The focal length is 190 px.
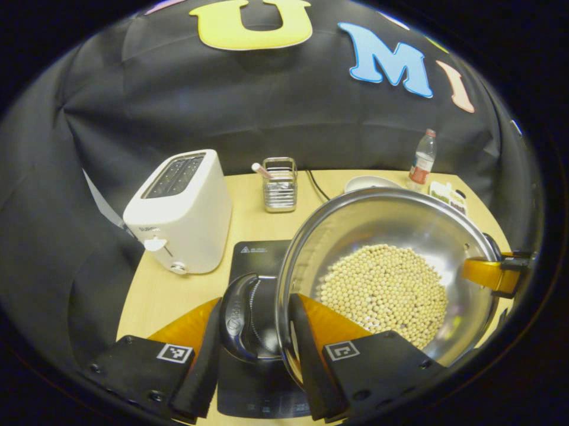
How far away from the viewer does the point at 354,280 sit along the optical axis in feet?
0.645

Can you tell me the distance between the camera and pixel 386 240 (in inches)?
9.12

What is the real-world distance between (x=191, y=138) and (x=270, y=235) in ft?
1.228

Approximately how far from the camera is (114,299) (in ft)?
1.007

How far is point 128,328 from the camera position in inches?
7.49

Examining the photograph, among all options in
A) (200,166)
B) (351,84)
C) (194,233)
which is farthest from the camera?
(351,84)

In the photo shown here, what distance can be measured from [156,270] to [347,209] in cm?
36.9

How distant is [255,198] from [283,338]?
0.416 meters

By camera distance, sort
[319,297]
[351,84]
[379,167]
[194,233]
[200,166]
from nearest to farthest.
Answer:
1. [319,297]
2. [194,233]
3. [200,166]
4. [351,84]
5. [379,167]

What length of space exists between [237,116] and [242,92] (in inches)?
3.13

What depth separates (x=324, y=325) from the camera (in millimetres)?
93

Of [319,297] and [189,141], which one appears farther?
[189,141]

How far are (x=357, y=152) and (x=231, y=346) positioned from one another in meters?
0.631

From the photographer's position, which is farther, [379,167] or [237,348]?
[379,167]

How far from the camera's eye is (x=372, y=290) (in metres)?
0.184

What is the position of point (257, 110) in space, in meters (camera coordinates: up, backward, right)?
(0.305, -0.427, -0.060)

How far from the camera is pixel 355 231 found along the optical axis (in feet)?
0.733

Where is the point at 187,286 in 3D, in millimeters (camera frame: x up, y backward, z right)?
(-153, -286, -171)

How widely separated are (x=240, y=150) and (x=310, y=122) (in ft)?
0.727

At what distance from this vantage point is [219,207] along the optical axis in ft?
1.104

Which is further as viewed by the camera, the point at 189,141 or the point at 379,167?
the point at 379,167

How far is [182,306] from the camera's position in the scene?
25.3 centimetres

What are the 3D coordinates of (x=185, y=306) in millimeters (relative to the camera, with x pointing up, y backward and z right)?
(-183, -254, -161)
